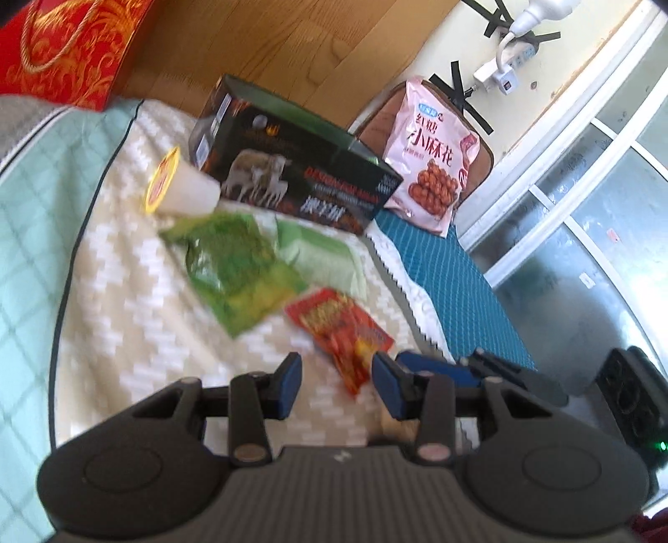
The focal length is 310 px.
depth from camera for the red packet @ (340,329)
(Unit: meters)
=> About 0.202 meters.
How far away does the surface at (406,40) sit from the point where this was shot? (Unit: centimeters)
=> Roughly 35.2 centimeters from the viewpoint.
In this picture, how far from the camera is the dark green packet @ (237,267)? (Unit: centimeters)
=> Close to 18.4 centimeters.
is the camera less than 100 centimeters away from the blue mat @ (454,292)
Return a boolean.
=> True
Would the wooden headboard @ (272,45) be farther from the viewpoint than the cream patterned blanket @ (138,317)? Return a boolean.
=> True
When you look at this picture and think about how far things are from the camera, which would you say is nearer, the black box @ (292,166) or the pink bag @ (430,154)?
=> The black box.
